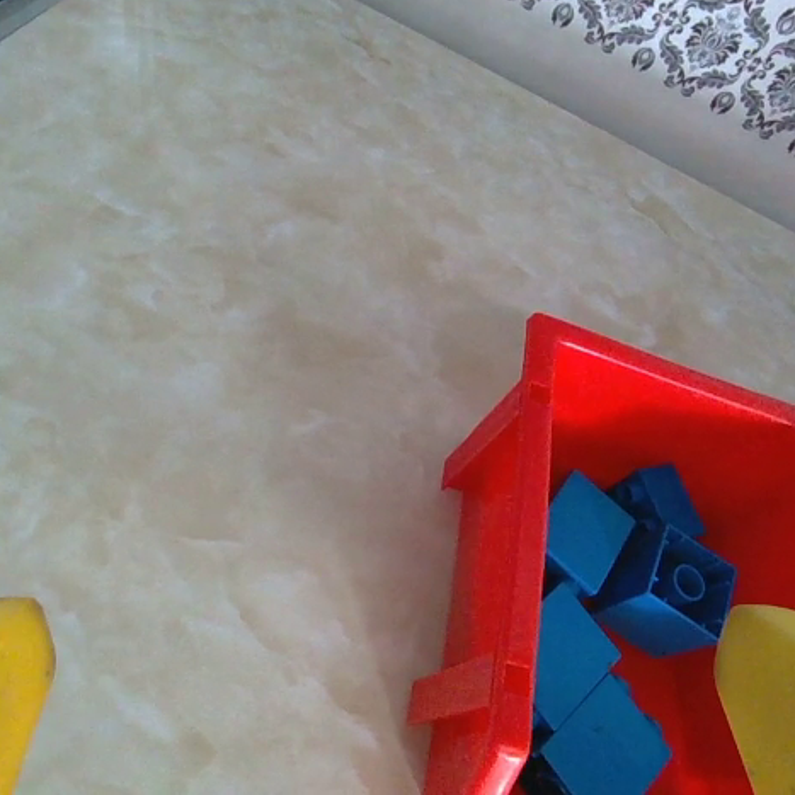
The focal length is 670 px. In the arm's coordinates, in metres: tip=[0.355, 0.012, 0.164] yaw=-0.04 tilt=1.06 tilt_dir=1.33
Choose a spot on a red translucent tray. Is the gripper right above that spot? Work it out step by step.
Red translucent tray: pixel (600, 407)
Spot straight below the gripper: (229, 736)
Offset right in the picture ≈ 0.120 m
Offset up in the picture ≈ 0.113 m
Picture right, in the arm's axes = (cos(yaw), sin(yaw)) = (cos(-0.04), sin(-0.04)) = (0.999, -0.040)
Picture up, in the arm's axes = (-sin(yaw), cos(yaw)) = (0.040, 0.999)
Move = offset right × picture right + offset up × picture up = 0.120 × (0.999, -0.040) + 0.113 × (0.040, 0.999) = (0.124, 0.108) m
Goal = tip + move = (0.355, 0.012) + (0.124, 0.108) = (0.479, 0.120) m
Distance to move = √(0.124² + 0.108²) = 0.164 m
Lined up (within 0.02 m)? 0.164 ≥ 0.02, so no
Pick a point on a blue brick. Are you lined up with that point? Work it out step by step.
Blue brick: pixel (591, 526)
Spot straight below the gripper: (229, 736)
Offset right in the picture ≈ 0.121 m
Offset up in the picture ≈ 0.072 m
Picture right, in the arm's axes = (cos(yaw), sin(yaw)) = (cos(-0.04), sin(-0.04)) = (0.999, -0.040)
Picture up, in the arm's axes = (-sin(yaw), cos(yaw)) = (0.040, 0.999)
Move = offset right × picture right + offset up × picture up = 0.121 × (0.999, -0.040) + 0.072 × (0.040, 0.999) = (0.124, 0.067) m
Goal = tip + move = (0.355, 0.012) + (0.124, 0.067) = (0.479, 0.079) m
Distance to move = √(0.124² + 0.067²) = 0.141 m
Lined up (within 0.02 m)? 0.141 ≥ 0.02, so no
